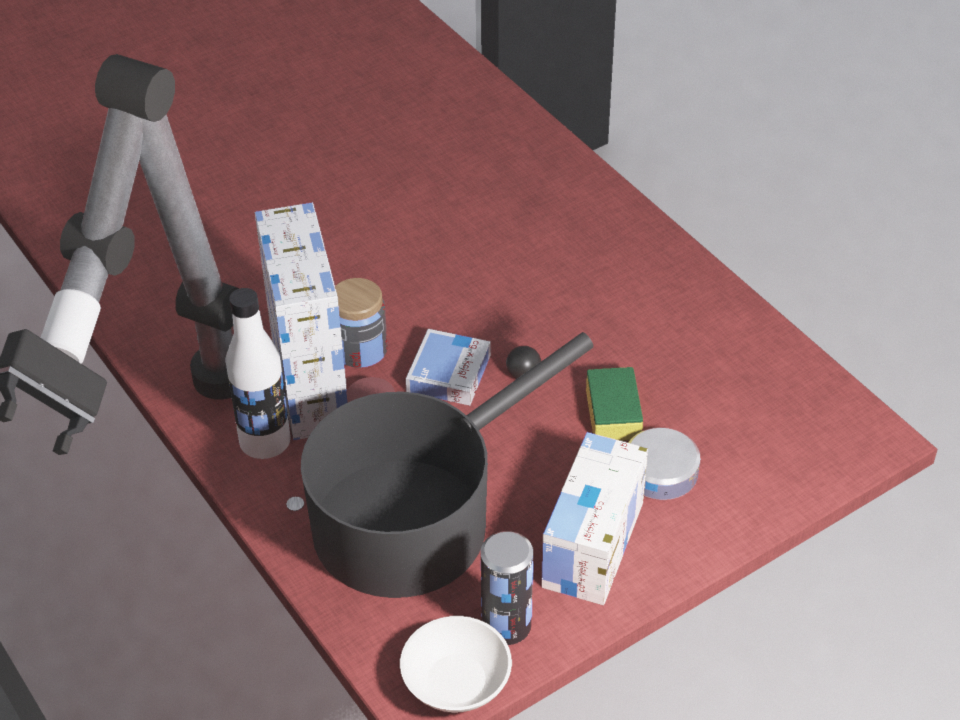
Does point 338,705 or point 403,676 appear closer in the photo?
point 403,676

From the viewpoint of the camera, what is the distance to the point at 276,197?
2.308 meters

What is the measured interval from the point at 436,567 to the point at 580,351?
293mm

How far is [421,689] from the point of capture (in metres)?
1.757

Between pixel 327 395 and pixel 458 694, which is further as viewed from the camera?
pixel 327 395

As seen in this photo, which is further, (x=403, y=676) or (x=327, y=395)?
(x=327, y=395)

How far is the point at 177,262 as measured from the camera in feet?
6.223

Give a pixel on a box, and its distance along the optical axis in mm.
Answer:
(594, 518), 1801 mm

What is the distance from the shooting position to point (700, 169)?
11.797ft

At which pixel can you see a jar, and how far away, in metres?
(361,322), 2.030 metres

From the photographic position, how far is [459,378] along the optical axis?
6.691 ft

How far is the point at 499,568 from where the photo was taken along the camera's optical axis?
5.615 feet

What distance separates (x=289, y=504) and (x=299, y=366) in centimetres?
15.7

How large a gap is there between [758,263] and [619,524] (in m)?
1.681

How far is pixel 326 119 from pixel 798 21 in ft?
6.100

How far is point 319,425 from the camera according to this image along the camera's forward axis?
73.59 inches

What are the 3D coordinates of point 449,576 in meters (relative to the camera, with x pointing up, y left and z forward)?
(-0.234, 0.033, 1.853)

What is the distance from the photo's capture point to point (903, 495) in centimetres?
298.3

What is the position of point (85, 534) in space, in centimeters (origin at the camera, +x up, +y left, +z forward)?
(-29.9, 67.6, 294.0)
